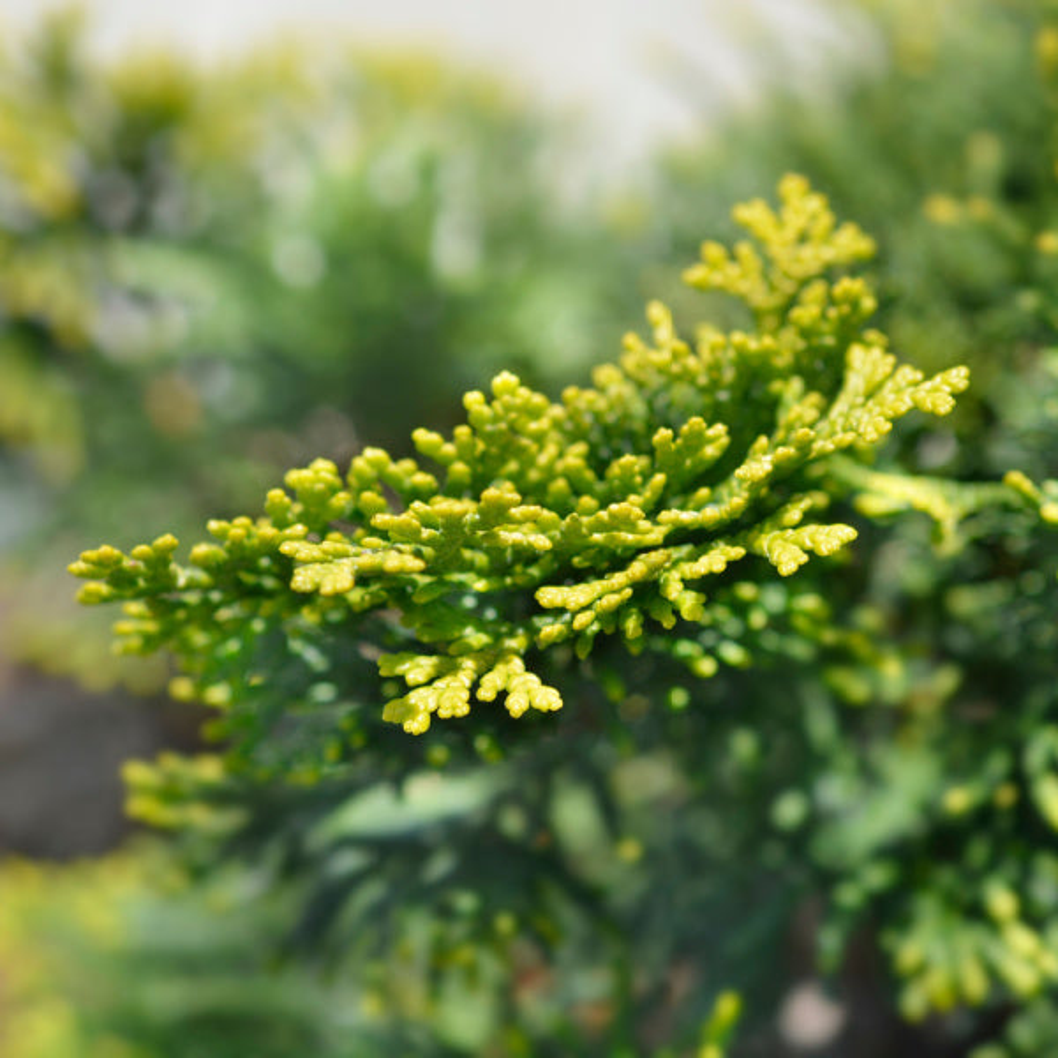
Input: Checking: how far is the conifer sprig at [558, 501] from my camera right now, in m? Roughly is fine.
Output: 0.15 meters
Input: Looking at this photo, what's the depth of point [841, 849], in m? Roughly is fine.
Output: 0.19 meters
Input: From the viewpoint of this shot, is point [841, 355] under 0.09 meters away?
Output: Nope
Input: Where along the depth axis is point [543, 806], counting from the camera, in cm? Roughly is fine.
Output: 18 centimeters
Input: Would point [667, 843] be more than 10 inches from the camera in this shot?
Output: Nope
